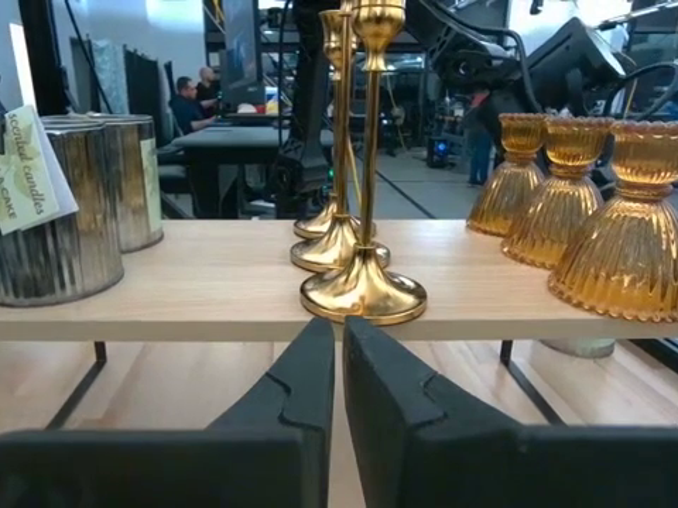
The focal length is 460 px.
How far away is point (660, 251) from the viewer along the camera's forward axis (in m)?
0.249

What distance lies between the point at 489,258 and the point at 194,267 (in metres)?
0.198

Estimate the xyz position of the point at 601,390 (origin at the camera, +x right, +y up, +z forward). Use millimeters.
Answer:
(236, -124, 437)

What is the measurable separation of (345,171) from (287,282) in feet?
0.277

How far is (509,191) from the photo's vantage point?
1.222 feet

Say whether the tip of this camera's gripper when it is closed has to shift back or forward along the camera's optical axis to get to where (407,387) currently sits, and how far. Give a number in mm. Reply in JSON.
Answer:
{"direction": "back", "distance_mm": 38}

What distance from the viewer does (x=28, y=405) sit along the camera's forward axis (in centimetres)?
36.9

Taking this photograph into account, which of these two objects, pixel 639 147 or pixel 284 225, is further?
pixel 284 225

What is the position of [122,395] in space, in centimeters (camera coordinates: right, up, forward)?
(-19.2, -12.6, 38.8)

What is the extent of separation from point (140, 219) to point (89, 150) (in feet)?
0.292

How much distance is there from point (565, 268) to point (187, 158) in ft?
3.363

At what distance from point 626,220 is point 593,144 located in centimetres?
7.0

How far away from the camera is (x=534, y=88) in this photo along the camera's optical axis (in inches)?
19.59

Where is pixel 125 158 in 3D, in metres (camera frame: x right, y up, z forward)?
(-0.140, 0.062, 0.288)

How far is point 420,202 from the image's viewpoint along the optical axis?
4.545 meters

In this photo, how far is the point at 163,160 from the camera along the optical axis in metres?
1.244

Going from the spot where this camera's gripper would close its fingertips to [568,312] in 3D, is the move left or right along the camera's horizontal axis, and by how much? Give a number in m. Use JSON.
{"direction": "right", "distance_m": 0.117}

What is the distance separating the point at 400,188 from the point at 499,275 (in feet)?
16.273

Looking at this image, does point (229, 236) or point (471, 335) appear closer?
point (471, 335)

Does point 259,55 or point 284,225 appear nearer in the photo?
point 284,225

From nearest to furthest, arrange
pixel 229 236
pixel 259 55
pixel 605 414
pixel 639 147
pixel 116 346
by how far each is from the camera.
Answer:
pixel 639 147 → pixel 229 236 → pixel 605 414 → pixel 116 346 → pixel 259 55

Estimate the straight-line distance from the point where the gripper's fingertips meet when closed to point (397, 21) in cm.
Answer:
16.3

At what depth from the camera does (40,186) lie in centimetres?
20.7

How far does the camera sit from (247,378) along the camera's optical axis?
1.393 feet

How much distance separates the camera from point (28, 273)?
21.9 cm

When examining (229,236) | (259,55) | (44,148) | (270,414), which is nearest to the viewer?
(270,414)

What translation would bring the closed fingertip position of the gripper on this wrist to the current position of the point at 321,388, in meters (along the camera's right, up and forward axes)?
(-0.003, -0.001, -0.041)
